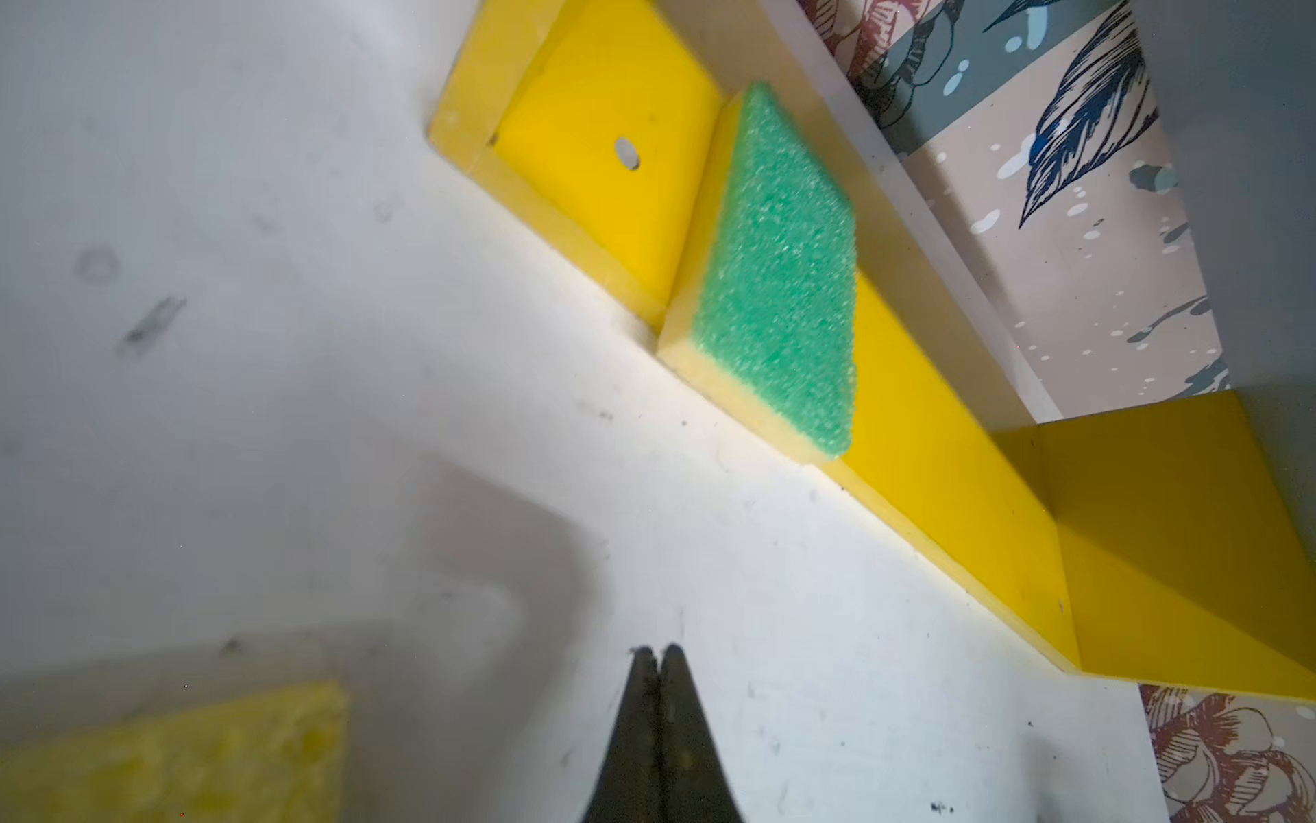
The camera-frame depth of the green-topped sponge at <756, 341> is 0.133 meters.
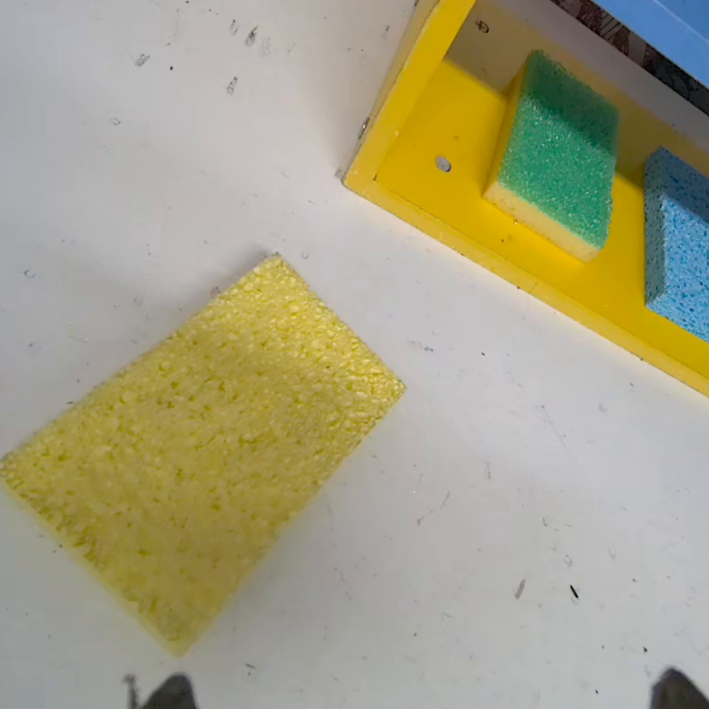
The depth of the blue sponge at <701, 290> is 0.359 meters.
